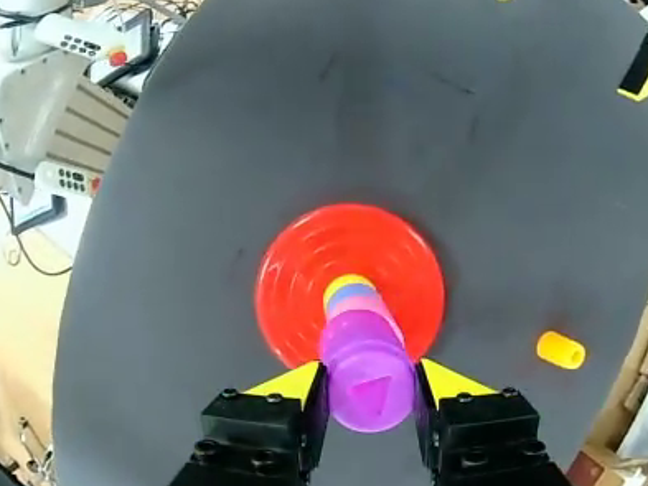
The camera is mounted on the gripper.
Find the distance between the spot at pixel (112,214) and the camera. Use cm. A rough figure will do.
About 33 cm.
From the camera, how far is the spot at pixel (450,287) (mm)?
About 313 mm.
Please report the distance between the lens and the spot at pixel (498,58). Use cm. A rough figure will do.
About 30 cm.
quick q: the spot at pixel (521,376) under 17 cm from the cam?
Nope.
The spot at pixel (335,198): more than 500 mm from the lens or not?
Nope.
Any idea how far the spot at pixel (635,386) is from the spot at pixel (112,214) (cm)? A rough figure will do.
About 190 cm.
